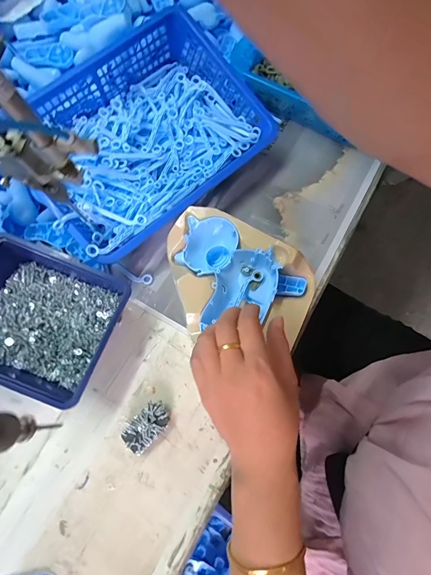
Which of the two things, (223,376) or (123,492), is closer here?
(223,376)

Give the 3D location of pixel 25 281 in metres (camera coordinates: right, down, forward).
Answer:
(-0.224, -0.007, 0.360)

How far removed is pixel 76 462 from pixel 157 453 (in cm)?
9.0

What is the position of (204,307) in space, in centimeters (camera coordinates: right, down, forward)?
(-1.2, 2.2, 33.3)

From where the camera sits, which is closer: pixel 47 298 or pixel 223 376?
pixel 223 376

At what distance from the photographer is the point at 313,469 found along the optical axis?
14.80 inches

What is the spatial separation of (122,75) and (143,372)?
0.393m

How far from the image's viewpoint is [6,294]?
0.352 metres

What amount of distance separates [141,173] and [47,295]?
19.3 centimetres

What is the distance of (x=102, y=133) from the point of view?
0.395 meters

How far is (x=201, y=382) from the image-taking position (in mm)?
259

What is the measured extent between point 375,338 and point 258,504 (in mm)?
371

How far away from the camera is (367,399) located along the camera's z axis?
1.238 feet

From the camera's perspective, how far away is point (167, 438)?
0.340 meters

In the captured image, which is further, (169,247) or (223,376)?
(169,247)

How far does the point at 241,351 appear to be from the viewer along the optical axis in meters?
0.247

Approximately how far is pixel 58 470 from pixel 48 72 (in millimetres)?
546

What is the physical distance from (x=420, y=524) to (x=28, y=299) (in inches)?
15.65

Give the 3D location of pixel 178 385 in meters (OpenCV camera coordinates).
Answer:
(-0.043, 0.115, 0.358)

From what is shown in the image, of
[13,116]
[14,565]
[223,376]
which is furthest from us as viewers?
[14,565]

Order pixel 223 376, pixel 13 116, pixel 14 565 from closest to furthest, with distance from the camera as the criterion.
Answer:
pixel 13 116 < pixel 223 376 < pixel 14 565

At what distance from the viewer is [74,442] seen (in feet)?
1.139

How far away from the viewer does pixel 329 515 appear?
34.7 cm
